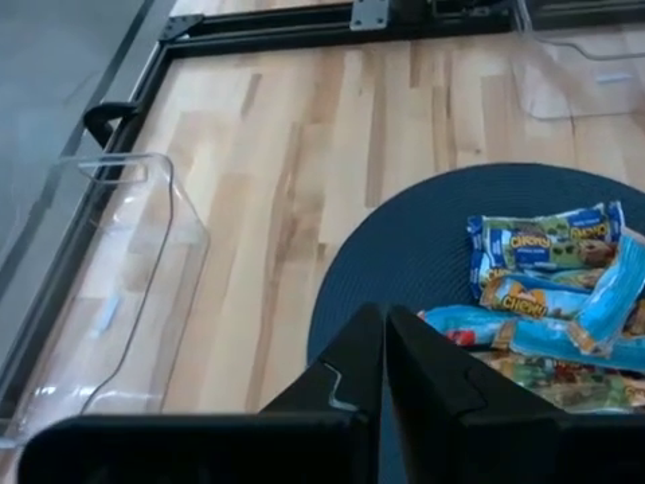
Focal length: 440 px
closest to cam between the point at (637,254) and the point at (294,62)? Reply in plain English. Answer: Of the two, the point at (637,254) and the point at (294,62), the one nearest the camera is the point at (637,254).
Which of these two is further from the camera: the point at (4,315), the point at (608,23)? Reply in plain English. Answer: When the point at (4,315) and the point at (608,23) are compared by camera distance, the farther is the point at (608,23).
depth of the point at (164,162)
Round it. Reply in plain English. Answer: From the lens, the point at (164,162) is about 57 cm away.
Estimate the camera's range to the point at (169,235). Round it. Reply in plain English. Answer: Measured from the camera, the point at (169,235) is 50 cm away.
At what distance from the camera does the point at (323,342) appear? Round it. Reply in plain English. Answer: Seen from the camera, the point at (323,342) lies at a depth of 40 cm.
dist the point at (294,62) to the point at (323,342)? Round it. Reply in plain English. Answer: The point at (323,342) lies at a distance from the point at (294,62) of about 42 cm.
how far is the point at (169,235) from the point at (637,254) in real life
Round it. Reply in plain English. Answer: The distance separating the point at (637,254) and the point at (169,235) is roughly 46 cm.
